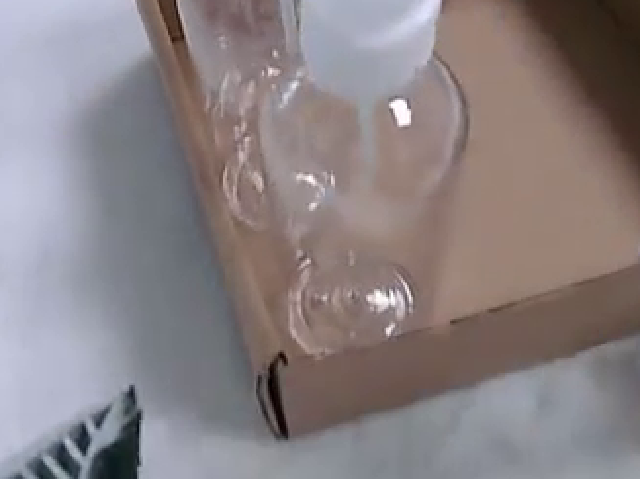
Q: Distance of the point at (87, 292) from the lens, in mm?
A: Around 248 millimetres.
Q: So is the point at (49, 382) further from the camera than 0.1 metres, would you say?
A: Yes.
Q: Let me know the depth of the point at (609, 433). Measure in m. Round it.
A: Close to 0.23 metres.
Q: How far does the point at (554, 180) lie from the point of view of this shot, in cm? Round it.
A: Close to 27 centimetres.
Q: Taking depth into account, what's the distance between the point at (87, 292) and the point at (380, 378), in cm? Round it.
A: Estimated: 9 centimetres.
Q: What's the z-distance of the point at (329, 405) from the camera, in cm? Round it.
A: 22 centimetres from the camera.
